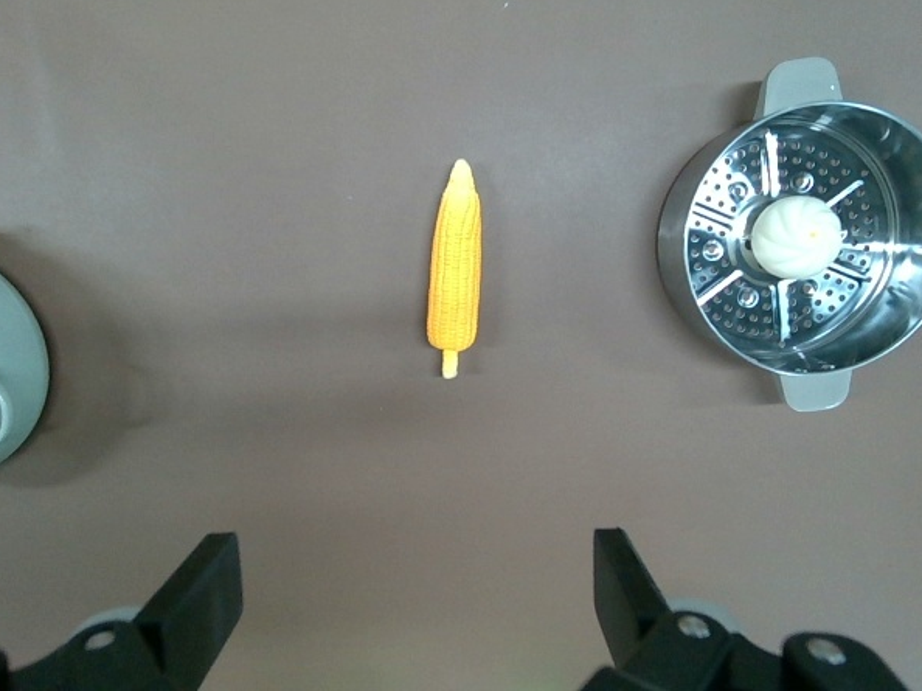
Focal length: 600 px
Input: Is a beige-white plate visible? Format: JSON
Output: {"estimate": false}
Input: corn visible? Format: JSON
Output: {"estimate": true}
